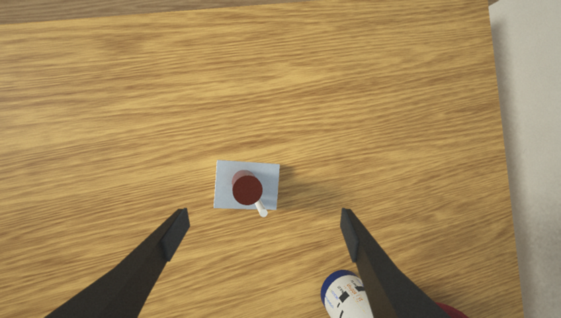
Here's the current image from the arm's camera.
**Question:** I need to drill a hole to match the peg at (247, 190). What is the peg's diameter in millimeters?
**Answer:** Approx. 27 millimeters

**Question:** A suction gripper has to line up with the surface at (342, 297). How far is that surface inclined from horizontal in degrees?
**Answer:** Approx. 90°

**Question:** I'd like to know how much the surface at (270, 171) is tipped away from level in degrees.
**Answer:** Approx. 0°

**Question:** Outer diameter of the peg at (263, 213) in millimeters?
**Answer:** Approx. 7 millimeters

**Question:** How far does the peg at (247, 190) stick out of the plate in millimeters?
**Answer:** Approx. 60 millimeters

